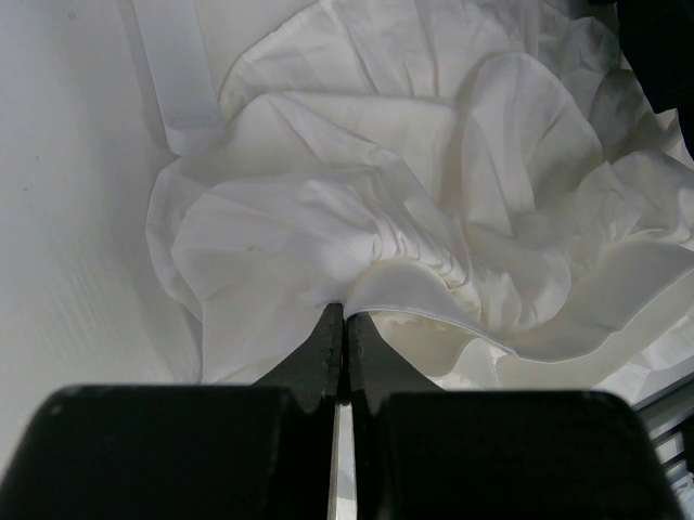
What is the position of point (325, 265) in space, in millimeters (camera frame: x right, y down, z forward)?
(-10, 1, 163)

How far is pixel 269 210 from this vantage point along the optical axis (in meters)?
0.18

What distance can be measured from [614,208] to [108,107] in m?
0.29

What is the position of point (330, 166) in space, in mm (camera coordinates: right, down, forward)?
(-12, -58, 251)

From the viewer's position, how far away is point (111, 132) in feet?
0.73

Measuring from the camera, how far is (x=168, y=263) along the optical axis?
228 mm

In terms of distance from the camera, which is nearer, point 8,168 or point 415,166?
point 8,168

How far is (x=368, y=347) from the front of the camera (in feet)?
0.33

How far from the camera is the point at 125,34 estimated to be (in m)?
0.22

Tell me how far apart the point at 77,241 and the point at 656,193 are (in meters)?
0.34

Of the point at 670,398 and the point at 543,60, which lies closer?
the point at 543,60

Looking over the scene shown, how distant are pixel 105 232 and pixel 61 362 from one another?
0.244 ft

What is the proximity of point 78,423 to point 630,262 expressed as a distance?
0.923 feet

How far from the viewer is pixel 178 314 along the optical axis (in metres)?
0.24

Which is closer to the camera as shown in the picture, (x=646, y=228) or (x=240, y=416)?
(x=240, y=416)

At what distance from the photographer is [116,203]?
22.6 centimetres

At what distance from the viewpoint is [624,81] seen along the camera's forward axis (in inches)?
12.13
